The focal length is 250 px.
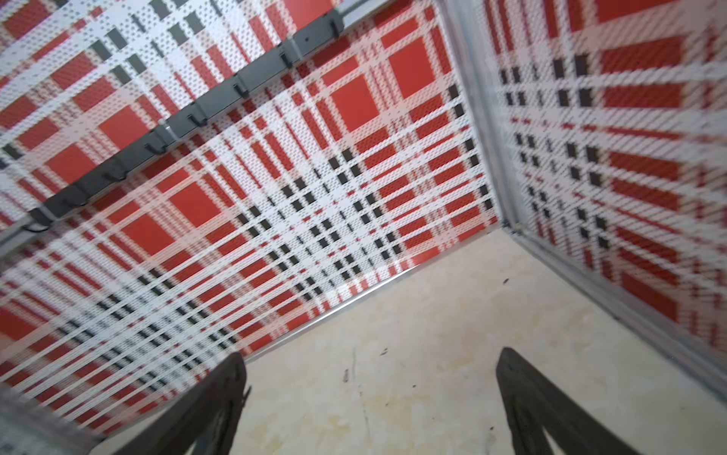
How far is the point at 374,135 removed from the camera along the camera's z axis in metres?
0.491

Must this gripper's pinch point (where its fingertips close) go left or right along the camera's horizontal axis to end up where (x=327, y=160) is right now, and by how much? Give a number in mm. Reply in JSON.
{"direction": "left", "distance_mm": 80}

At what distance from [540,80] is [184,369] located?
0.948 metres

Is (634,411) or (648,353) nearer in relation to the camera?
(634,411)

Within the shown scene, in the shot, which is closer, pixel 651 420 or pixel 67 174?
pixel 651 420

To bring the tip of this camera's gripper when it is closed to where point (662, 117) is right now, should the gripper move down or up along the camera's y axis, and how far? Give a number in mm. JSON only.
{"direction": "up", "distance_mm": 138}

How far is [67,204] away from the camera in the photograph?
42.5 centimetres

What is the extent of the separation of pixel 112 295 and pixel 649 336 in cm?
91.9

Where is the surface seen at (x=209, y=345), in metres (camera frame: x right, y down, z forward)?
(-0.406, 0.293, 0.648)

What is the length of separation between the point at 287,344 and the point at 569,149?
624mm

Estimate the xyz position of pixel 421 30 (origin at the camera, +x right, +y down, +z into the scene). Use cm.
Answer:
(8.8, -30.0, 42.7)

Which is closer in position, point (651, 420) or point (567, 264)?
point (651, 420)

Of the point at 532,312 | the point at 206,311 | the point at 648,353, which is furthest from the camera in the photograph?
the point at 206,311

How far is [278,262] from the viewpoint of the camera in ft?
1.915

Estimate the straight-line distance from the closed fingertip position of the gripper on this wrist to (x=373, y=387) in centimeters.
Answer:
35.7

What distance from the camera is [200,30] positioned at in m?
0.390

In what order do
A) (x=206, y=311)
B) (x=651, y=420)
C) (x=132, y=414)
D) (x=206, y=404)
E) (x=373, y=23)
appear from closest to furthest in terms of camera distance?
(x=206, y=404)
(x=651, y=420)
(x=373, y=23)
(x=206, y=311)
(x=132, y=414)

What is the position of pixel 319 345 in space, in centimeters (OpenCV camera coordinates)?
(-10.2, 24.0, 52.8)

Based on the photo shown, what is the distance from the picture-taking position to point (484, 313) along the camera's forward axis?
40.0 cm

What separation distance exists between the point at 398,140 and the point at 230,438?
1.577 feet

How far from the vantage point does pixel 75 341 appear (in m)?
0.582

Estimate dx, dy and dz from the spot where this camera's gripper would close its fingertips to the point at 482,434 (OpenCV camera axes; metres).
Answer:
(0.129, 0.173, 0.192)

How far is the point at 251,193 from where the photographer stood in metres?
0.509

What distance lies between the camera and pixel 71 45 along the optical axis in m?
0.377

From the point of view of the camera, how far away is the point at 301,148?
1.595 ft

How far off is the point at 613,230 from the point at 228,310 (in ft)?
2.448

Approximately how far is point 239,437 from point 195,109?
0.522m
